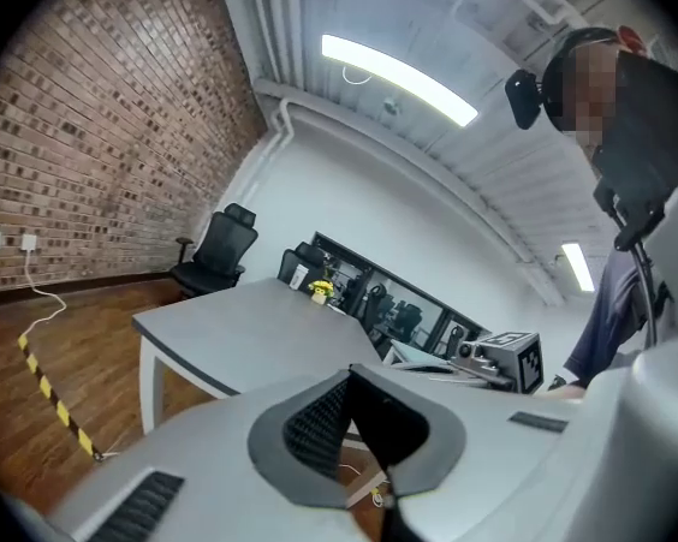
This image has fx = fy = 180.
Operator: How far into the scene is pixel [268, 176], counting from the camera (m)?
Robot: 2.11
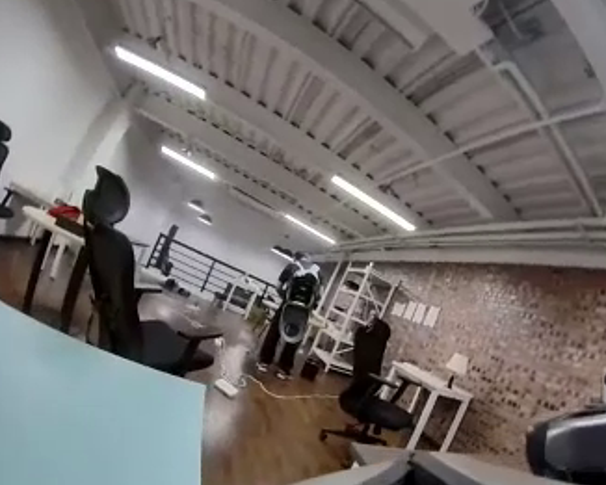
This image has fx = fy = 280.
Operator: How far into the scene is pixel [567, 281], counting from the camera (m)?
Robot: 1.79
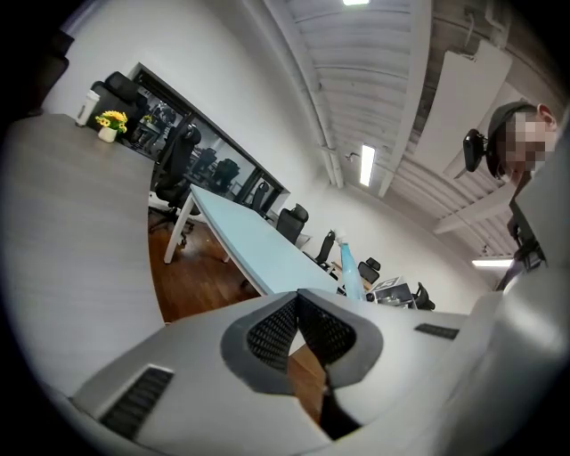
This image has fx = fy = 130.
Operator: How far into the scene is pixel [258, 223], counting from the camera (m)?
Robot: 1.15
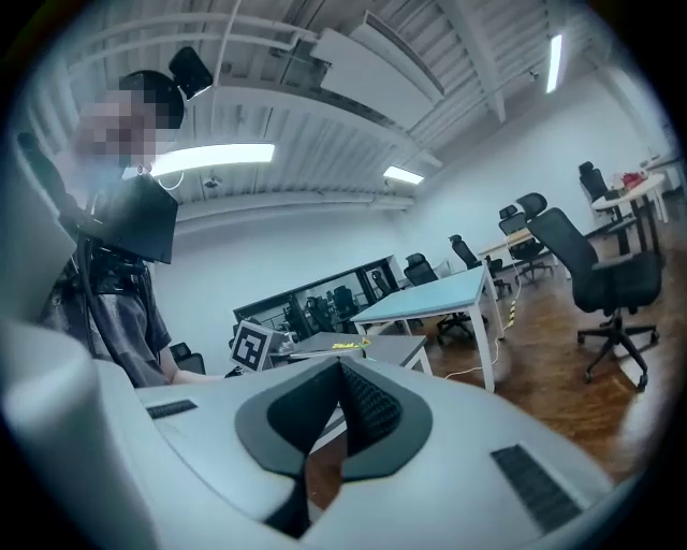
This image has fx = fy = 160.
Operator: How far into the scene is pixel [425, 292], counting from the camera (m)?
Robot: 1.31
